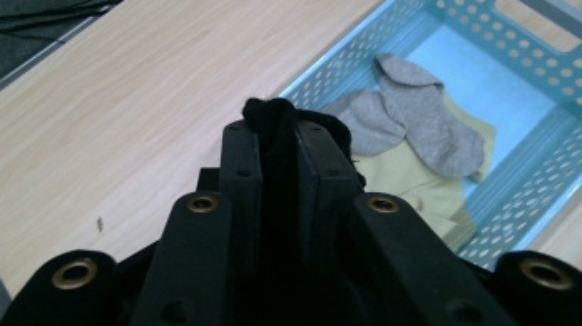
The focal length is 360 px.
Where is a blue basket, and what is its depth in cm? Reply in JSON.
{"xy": [527, 86], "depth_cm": 37.9}
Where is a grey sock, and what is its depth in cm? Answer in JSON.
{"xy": [445, 142], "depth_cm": 34.7}
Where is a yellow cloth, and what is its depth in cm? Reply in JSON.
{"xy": [398, 176], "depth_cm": 35.6}
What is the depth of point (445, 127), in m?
0.350
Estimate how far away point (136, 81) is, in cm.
42.6
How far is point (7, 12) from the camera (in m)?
1.294
